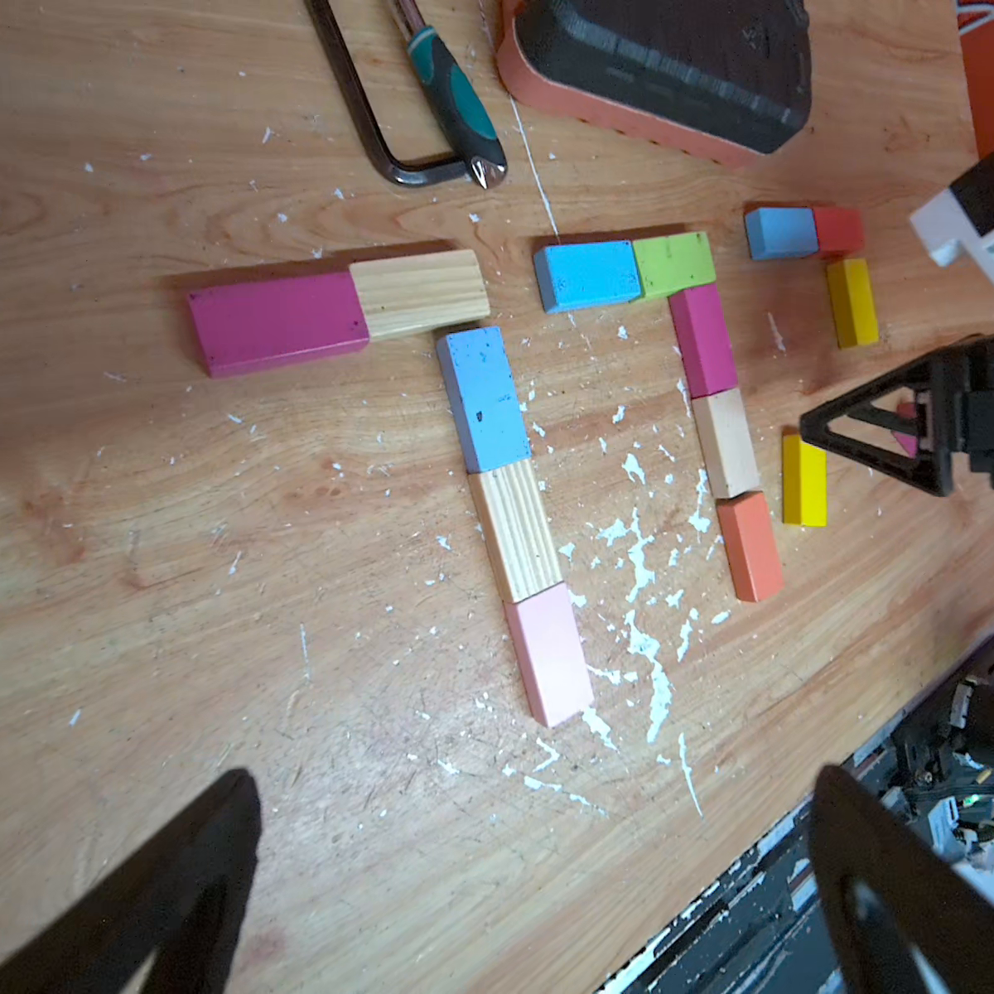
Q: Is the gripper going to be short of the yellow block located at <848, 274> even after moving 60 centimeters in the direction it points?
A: no
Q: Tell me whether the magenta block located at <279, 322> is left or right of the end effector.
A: Left, that's it.
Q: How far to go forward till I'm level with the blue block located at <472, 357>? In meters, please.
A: It's 0.189 meters.
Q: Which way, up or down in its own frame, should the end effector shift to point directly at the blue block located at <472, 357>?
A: You'd move up.
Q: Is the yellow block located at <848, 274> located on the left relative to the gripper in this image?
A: no
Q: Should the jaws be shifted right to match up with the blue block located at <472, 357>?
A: no
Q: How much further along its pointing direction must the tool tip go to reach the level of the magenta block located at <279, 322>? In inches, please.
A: Approximately 6.1 inches.
